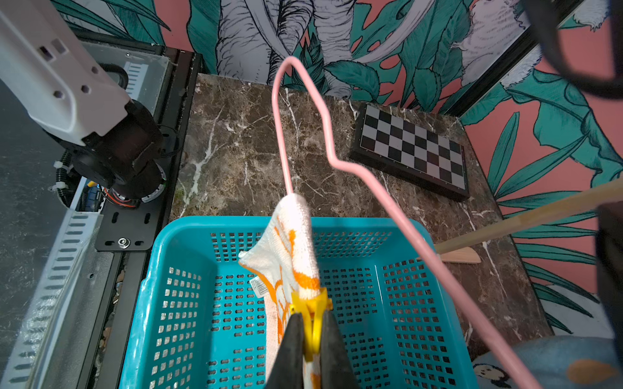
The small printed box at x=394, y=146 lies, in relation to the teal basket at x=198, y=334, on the right side of it in the image.
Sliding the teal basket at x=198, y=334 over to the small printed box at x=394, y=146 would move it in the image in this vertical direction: up.
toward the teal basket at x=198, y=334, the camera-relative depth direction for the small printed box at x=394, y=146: closer
